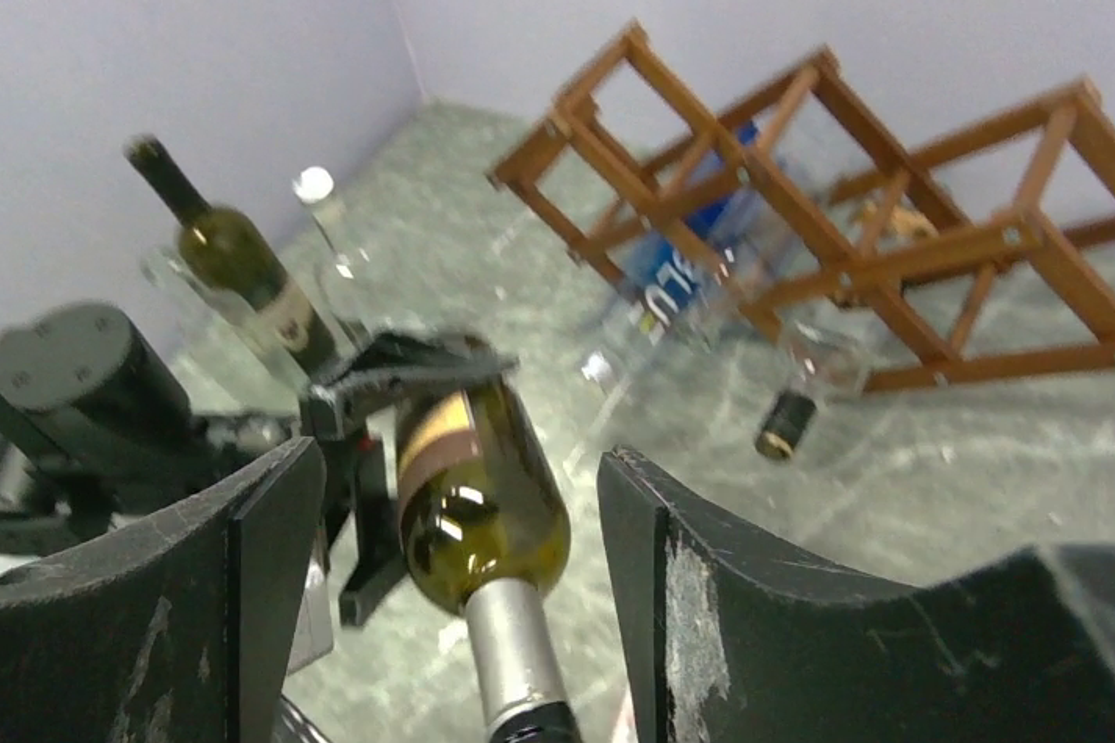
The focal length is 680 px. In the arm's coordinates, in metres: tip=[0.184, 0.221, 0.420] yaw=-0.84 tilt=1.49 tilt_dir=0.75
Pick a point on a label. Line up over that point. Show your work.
Label: at (440, 445)
Going straight down, the gripper lands at: (552, 609)
Error right in the picture ≈ -0.049 m
Error up in the picture ≈ 0.080 m
Picture right, in the arm's axes = (cos(yaw), sin(yaw)) = (cos(-0.84), sin(-0.84)) = (0.667, -0.745)
Picture up, in the arm's axes = (-sin(yaw), cos(yaw)) = (0.745, 0.667)
Move = error right × picture right + error up × picture up = -0.049 × (0.667, -0.745) + 0.080 × (0.745, 0.667) = (0.027, 0.090) m
Goal = tip + move = (0.184, 0.221) + (0.027, 0.090) = (0.211, 0.311) m
Distance to move = √(0.027² + 0.090²) = 0.094 m
Lined up to begin with (within 0.02 m)? 0.094 ≥ 0.02, so no
